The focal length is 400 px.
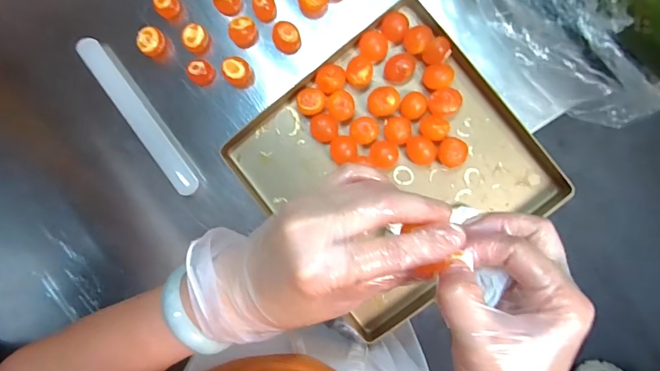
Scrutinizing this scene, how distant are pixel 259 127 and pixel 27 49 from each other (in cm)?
46.6

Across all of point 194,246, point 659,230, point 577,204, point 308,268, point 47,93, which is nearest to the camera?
point 308,268

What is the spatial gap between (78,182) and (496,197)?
2.387 ft

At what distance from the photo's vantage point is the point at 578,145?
1.34 metres

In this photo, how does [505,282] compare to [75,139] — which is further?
[75,139]

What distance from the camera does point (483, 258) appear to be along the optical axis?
218 millimetres

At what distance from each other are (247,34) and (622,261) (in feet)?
5.12

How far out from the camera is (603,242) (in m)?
1.49

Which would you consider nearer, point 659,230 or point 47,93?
point 47,93

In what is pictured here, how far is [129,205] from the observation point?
0.84 m

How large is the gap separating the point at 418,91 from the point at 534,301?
0.30 m

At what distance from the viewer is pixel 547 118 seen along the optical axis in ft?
1.57

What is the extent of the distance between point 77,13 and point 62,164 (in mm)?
267

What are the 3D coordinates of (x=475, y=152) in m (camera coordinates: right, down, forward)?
(0.165, -0.037, 0.468)

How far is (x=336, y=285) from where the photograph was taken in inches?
7.44

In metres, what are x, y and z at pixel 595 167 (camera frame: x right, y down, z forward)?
(0.876, -0.058, 1.370)

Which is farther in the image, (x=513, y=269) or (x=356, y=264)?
(x=513, y=269)

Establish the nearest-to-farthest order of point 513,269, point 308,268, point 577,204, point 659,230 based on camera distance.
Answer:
point 308,268
point 513,269
point 659,230
point 577,204

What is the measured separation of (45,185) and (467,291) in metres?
0.76

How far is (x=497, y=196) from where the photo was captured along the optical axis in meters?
0.47

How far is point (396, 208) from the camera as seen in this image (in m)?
0.20

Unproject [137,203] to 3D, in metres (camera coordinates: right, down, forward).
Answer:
(-0.411, 0.038, 0.846)

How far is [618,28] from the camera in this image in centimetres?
36.6
